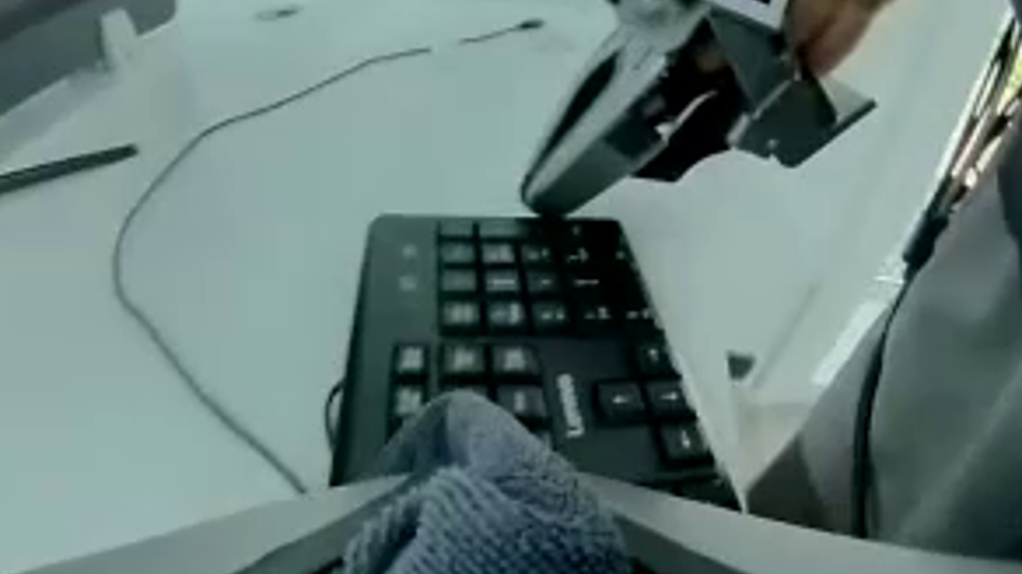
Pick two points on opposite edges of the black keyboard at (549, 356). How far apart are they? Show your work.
Actual size ≈ 12.8 cm
Endpoints: (351, 344), (673, 364)
Size in pixels = √((673 − 351)² + (364 − 344)²) = 323 px
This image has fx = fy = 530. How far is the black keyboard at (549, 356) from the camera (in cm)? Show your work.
Distance = focal length × actual size ÷ size in pixels = 530 × 12.8 ÷ 323 = 21.0 cm
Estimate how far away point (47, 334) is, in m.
0.22
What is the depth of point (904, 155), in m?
0.68
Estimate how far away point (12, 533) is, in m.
0.15
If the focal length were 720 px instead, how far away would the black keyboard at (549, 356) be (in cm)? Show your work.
Distance = focal length × actual size ÷ size in pixels = 720 × 12.8 ÷ 323 = 28.5 cm
